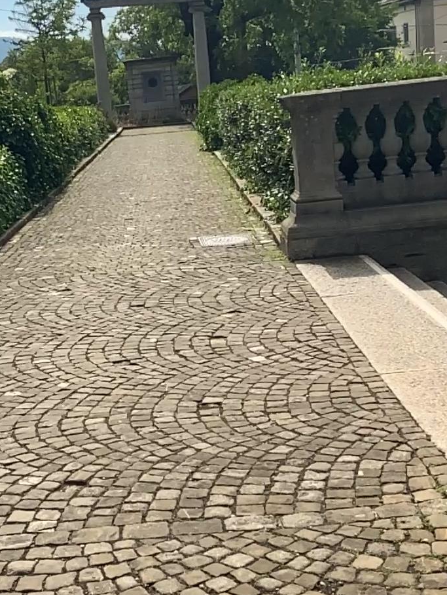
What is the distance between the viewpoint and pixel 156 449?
4468 mm

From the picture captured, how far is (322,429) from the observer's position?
459cm

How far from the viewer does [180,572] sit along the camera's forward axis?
336 centimetres

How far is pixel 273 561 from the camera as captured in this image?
3399mm

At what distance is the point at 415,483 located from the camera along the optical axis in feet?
13.1

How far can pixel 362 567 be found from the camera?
3321 mm
